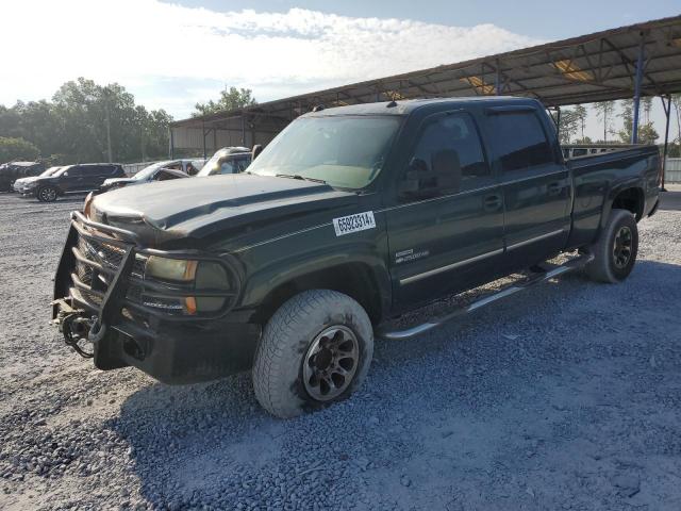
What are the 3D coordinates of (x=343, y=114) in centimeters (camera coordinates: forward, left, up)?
(430, -2, 114)

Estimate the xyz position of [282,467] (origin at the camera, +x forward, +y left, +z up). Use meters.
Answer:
(2.78, 0.30, -1.11)

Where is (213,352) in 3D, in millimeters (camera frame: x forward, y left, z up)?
(2908, 694, -531)

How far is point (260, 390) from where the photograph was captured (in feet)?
10.2

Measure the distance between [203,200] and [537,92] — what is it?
2018 cm

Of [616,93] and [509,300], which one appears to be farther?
[616,93]

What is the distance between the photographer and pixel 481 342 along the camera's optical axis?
14.4ft

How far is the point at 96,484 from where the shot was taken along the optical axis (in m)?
2.69

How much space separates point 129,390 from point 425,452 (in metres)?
2.11

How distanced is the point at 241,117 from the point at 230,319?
102ft

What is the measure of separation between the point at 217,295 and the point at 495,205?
235cm

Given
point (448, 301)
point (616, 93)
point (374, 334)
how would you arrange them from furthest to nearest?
point (616, 93) > point (448, 301) > point (374, 334)

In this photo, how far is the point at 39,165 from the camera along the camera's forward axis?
2884 cm

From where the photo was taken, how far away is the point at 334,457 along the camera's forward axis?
2865 millimetres

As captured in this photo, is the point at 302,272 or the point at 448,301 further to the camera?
the point at 448,301

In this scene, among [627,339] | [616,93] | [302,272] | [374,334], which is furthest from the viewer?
[616,93]

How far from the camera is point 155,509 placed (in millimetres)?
2498

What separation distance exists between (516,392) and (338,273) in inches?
56.3

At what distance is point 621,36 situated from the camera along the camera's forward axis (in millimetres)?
13898

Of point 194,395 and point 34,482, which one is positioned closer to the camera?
point 34,482

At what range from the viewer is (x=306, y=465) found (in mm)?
2801

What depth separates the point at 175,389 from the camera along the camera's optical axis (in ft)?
12.2

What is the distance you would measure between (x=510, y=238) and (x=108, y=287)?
3.01 m
